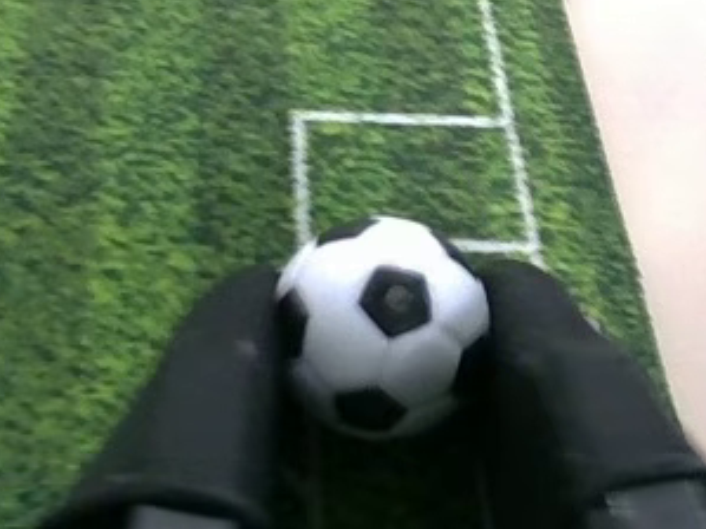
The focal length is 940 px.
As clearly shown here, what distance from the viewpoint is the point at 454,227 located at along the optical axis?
120mm

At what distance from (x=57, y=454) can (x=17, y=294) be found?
0.070 feet

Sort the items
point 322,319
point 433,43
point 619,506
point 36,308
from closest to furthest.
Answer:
point 619,506
point 322,319
point 36,308
point 433,43

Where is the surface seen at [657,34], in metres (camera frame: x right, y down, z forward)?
(0.047, -0.035, 0.145)

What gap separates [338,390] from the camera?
0.276ft

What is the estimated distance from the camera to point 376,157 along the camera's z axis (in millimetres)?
125

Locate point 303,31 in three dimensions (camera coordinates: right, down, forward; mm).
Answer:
(-7, -34, 136)

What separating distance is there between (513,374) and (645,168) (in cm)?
6.1

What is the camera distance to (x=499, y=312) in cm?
8.6

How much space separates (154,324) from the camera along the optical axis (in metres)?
0.107

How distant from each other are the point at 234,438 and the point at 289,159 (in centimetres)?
6.3

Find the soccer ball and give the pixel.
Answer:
(383, 322)

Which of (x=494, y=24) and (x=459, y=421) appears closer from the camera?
(x=459, y=421)

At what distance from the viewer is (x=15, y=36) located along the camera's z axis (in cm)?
13.1

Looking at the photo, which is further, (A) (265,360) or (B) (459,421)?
(B) (459,421)

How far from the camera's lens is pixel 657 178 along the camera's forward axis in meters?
0.129

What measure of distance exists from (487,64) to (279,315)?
66mm

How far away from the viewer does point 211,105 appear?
127 mm
